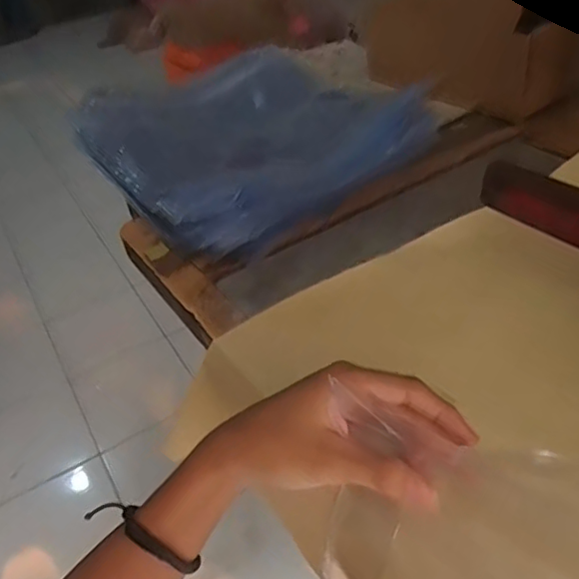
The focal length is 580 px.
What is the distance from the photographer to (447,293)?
1.538 feet

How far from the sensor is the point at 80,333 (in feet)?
6.503

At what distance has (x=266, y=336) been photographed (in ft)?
1.505

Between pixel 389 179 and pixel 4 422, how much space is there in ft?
4.149

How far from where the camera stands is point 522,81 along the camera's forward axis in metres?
0.675

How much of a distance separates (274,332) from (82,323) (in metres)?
1.683

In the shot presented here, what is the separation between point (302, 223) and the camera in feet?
1.820

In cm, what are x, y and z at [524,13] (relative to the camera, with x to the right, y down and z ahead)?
(25.6, -30.1, 63.4)

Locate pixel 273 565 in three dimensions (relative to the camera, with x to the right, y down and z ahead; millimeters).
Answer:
(-33, 547, 1153)

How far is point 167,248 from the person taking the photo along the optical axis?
1.851 ft

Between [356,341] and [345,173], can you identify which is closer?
[356,341]

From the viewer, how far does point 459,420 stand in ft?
1.024

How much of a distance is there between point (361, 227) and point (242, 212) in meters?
0.131

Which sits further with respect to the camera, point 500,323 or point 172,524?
point 500,323

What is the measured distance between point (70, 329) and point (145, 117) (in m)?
1.438

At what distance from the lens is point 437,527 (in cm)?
31.0

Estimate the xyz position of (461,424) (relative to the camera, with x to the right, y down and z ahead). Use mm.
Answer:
(92, 72, 311)

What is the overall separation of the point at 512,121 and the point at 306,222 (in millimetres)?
330

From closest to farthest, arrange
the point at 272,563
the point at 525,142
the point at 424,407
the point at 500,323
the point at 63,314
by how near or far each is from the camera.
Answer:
the point at 424,407 → the point at 500,323 → the point at 525,142 → the point at 272,563 → the point at 63,314

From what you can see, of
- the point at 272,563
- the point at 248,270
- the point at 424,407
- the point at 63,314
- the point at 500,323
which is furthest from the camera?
the point at 63,314

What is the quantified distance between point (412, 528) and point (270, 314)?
20.3cm

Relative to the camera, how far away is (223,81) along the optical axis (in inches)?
30.47

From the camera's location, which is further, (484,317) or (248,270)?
(248,270)
